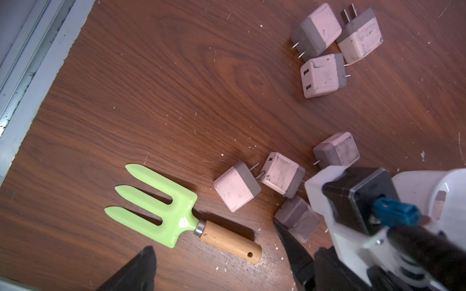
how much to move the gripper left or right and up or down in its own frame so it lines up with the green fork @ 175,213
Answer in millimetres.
left: 68 millimetres, then down: 58 millimetres

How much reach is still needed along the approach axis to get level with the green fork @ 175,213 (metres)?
roughly 0.081 metres

